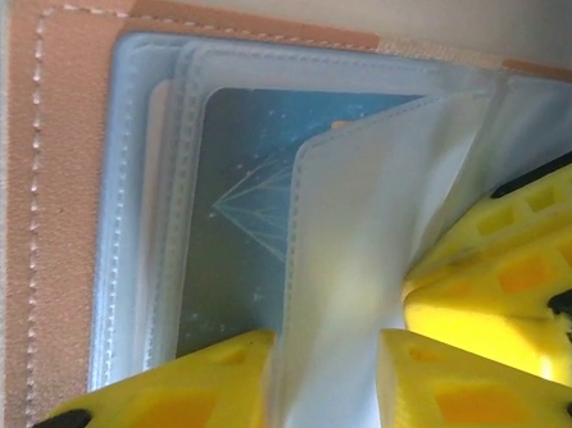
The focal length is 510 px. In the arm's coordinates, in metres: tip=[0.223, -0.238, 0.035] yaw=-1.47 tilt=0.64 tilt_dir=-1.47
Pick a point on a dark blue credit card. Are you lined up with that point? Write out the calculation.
Dark blue credit card: pixel (249, 206)
Where the gripper would land if lowered vertically: (294, 320)
Error right in the picture ~ -0.007 m
Error up in the picture ~ 0.029 m
Picture right, in the arm's axes = (cos(yaw), sin(yaw)) = (cos(-1.47), sin(-1.47)) = (0.101, -0.995)
Picture up, in the arm's axes = (-sin(yaw), cos(yaw)) = (0.995, 0.101)
Move = error right * picture right + error up * picture up = -0.007 * (0.101, -0.995) + 0.029 * (0.995, 0.101) = (0.028, 0.010) m
New position = tip + move = (0.223, -0.238) + (0.028, 0.010) = (0.251, -0.228) m
Length of the move = sqrt(0.028**2 + 0.010**2) = 0.030 m
Lined up (within 0.02 m)? 0.030 >= 0.02, so no
